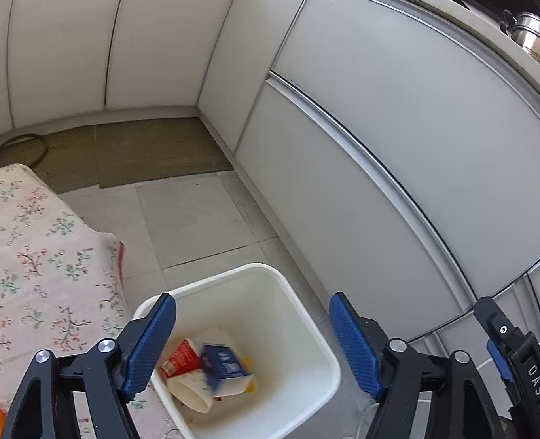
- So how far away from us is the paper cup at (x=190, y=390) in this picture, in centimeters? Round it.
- 35 cm.
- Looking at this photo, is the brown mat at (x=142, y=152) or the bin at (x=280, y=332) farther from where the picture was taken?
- The brown mat.
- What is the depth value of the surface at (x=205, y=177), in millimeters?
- 826 mm.
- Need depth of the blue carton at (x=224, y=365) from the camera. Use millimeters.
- 389 mm.
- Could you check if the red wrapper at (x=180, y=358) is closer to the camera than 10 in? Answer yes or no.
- No.
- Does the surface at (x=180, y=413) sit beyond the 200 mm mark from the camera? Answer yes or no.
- Yes.
